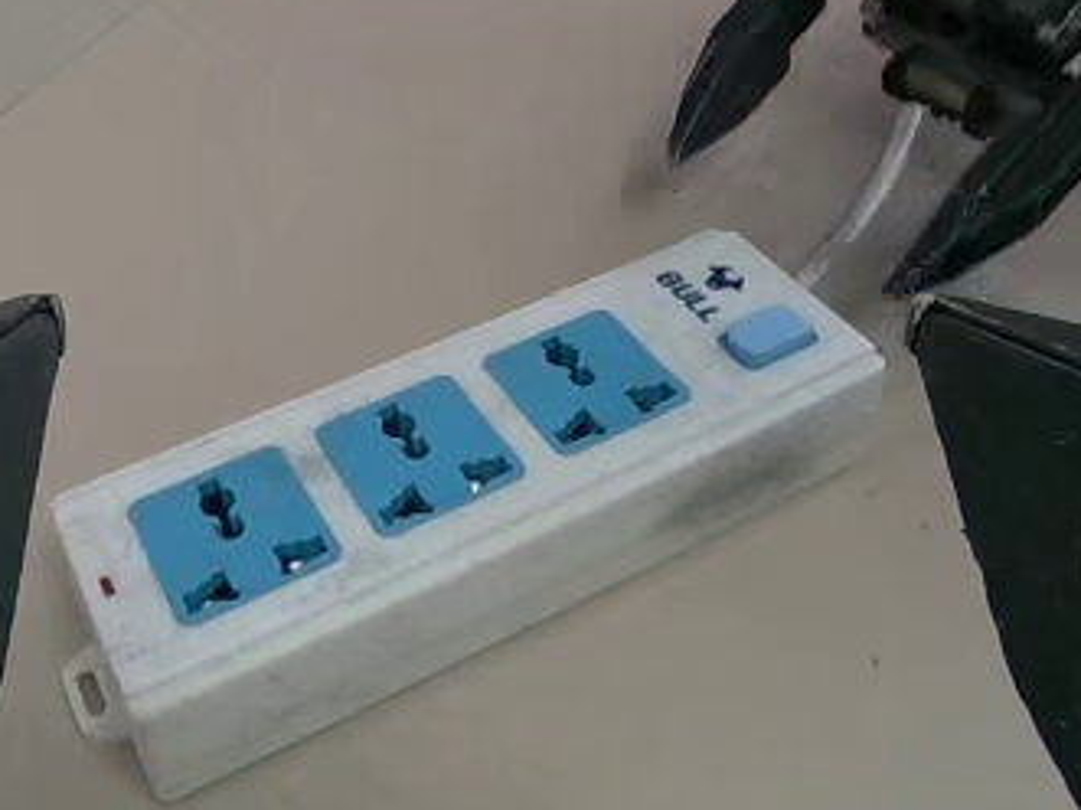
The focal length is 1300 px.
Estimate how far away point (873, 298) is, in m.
0.333
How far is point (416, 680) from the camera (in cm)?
25.4
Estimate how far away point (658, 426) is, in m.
0.267
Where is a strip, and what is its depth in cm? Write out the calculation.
Pixel: (458, 488)
Edge pixels: (419, 352), (536, 621)
Span in the image = sqrt((536 - 419)^2 + (621 - 352)^2) = 293 px
True span ≈ 6.2 cm
Distance = focal length * true span / span in the image = 1300 * 6.2 / 293 = 27.5 cm
